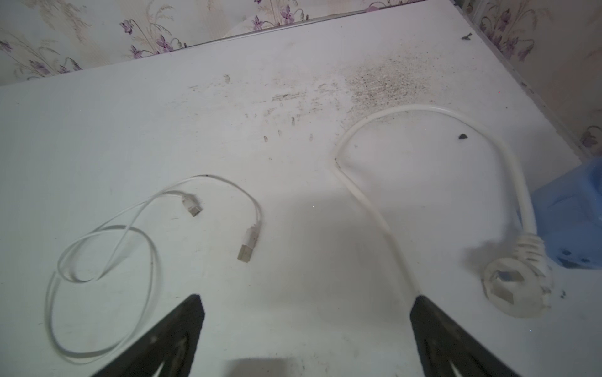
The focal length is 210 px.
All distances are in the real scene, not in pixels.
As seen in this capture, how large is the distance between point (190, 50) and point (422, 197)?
443 millimetres

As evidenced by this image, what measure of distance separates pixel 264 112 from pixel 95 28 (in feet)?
1.194

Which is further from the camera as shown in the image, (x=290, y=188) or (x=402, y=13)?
(x=402, y=13)

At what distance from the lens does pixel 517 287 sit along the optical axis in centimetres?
13.7

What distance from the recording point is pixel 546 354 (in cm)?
14.6

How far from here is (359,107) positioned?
0.267m

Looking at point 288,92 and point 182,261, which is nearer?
point 182,261

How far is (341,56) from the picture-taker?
323 millimetres

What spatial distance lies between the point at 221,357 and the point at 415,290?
0.525 feet

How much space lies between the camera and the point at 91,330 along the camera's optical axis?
7.25 inches

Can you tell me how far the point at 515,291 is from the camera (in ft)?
0.450

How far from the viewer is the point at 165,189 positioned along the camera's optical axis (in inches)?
9.53

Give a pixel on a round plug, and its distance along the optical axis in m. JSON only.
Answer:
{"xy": [517, 286], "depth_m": 0.136}

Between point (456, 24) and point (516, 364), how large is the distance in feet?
1.347

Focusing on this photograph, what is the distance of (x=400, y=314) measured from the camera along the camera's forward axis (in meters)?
0.164

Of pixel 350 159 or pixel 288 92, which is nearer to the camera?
pixel 350 159

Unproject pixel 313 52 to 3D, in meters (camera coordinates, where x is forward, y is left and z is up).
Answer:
(0.336, -0.022, 0.200)

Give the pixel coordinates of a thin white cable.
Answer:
[151,269]

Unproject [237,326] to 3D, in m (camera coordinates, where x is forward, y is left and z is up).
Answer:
(0.173, 0.052, -0.105)
